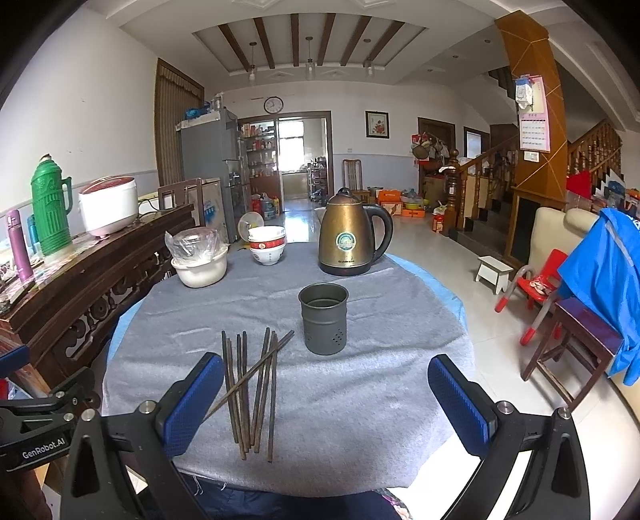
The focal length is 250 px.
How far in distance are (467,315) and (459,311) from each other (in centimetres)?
123.2

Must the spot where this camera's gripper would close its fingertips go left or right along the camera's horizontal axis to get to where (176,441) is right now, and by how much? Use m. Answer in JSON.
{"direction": "left", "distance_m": 0.051}

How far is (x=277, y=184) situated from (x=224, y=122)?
210.4cm

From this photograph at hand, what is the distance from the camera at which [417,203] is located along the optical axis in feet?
13.658

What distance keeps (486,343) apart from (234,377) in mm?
1411

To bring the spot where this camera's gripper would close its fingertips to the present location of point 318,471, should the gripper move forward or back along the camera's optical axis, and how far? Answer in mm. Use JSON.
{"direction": "forward", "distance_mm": 94}

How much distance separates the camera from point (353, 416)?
0.296 metres

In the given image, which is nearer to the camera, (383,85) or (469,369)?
(469,369)

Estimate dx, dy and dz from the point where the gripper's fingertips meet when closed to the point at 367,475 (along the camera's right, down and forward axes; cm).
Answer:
(5.0, 18.6, 8.7)

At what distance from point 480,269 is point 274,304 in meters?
1.918

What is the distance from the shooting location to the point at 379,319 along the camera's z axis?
19.56 inches

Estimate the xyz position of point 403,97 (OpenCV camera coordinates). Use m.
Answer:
(1.647, -3.787, 3.791)

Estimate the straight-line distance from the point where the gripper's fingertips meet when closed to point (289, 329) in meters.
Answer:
0.362

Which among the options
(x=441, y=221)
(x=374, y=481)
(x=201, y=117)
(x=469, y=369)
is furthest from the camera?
(x=441, y=221)

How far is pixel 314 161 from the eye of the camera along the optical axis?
4.579 meters

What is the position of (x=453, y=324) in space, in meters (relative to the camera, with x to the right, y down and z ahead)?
(0.260, 0.085, 0.437)

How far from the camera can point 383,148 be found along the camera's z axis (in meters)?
4.319

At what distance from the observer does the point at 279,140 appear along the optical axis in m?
4.167

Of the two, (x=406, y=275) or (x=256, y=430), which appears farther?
(x=406, y=275)

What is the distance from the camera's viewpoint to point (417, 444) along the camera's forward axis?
24.6 cm

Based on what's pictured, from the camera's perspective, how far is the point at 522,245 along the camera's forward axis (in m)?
1.705

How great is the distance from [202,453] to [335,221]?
1.942ft

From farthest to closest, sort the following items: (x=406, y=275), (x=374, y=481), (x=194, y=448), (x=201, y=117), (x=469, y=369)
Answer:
(x=201, y=117) > (x=406, y=275) > (x=469, y=369) > (x=194, y=448) > (x=374, y=481)

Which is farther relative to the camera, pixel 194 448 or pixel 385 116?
pixel 385 116

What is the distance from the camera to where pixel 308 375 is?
0.368 m

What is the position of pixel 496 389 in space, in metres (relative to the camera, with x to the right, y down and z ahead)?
(0.851, 0.525, 0.903)

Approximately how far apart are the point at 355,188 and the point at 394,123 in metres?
1.646
